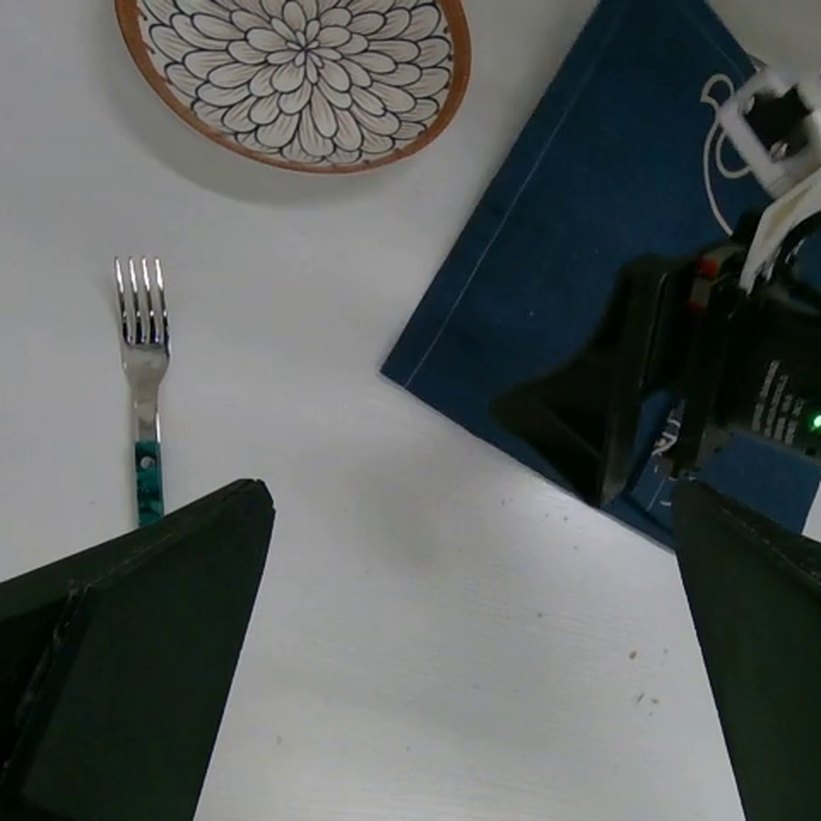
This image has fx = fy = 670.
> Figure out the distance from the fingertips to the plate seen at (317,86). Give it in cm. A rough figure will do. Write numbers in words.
thirty-seven centimetres
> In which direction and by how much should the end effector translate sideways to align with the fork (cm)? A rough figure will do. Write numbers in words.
nineteen centimetres left
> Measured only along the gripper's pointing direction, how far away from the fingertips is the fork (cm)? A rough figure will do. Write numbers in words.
eighteen centimetres
